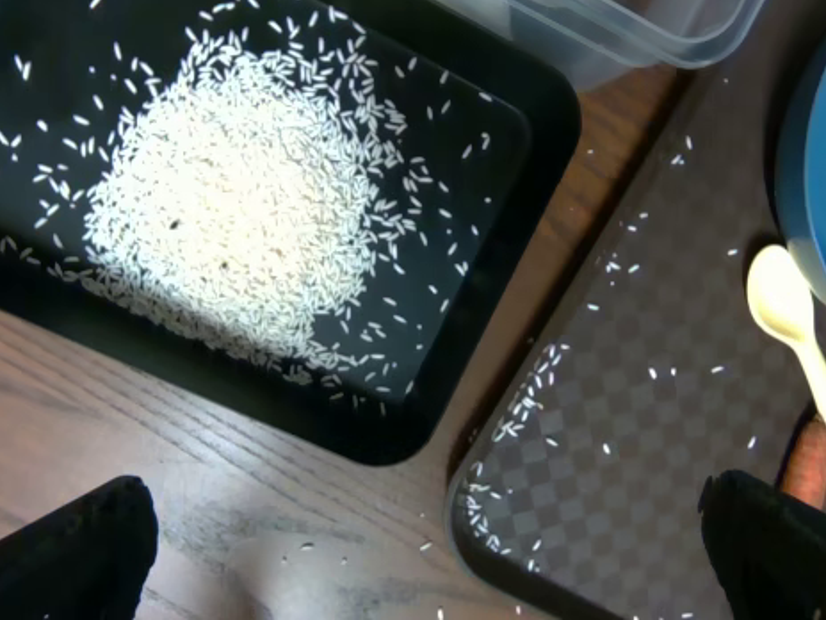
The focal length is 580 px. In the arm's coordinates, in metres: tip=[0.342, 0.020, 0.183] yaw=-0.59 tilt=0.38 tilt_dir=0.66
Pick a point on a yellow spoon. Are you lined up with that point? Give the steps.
Yellow spoon: pixel (782, 307)
Where the gripper would land: (372, 331)
Error right in the image ≈ 0.207 m
Error up in the image ≈ 0.014 m
Image right, in the arm's axes = (cos(yaw), sin(yaw)) = (cos(-0.59), sin(-0.59)) = (0.831, -0.556)
Image up, in the arm's axes = (-sin(yaw), cos(yaw)) = (0.556, 0.831)
Move = error right · image right + error up · image up = 0.207 · (0.831, -0.556) + 0.014 · (0.556, 0.831) = (0.180, -0.103) m
New position = tip + move = (0.342, 0.020) + (0.180, -0.103) = (0.522, -0.083) m
Length of the move = √(0.180² + (-0.103)²) = 0.207 m
Lined up (within 0.02 m)? 0.207 ≥ 0.02, so no
